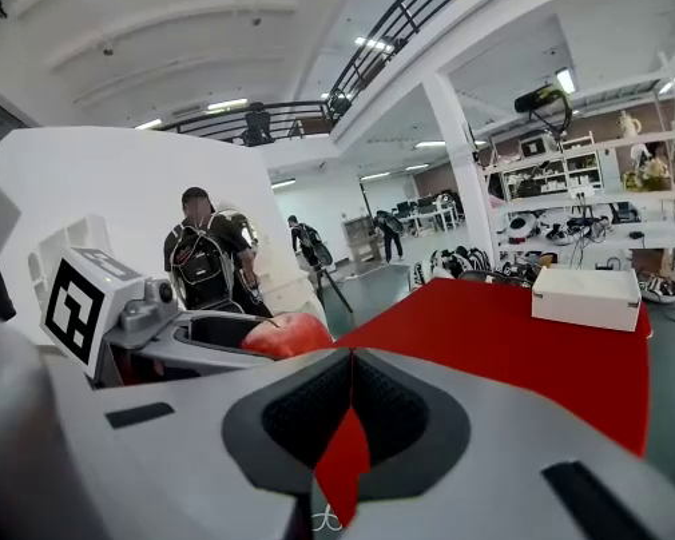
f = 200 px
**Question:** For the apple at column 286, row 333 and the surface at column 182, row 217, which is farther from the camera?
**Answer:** Of the pair the apple at column 286, row 333 and the surface at column 182, row 217, the one farther out is the surface at column 182, row 217.

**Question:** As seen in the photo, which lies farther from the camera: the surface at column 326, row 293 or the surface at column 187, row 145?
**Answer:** Comparing the surface at column 187, row 145 and the surface at column 326, row 293, the more distant object is the surface at column 326, row 293.

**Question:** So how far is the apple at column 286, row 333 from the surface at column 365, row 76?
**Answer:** The vector from the apple at column 286, row 333 to the surface at column 365, row 76 has a length of 4.0 m.

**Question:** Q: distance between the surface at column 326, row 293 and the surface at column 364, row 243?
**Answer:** A straight line from the surface at column 326, row 293 to the surface at column 364, row 243 would be 2.1 m long.

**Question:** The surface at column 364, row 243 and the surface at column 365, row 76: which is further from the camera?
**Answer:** Of the pair the surface at column 364, row 243 and the surface at column 365, row 76, the one farther out is the surface at column 364, row 243.

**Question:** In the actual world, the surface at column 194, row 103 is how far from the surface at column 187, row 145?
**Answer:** The direct distance between the surface at column 194, row 103 and the surface at column 187, row 145 works out to 5.5 m.

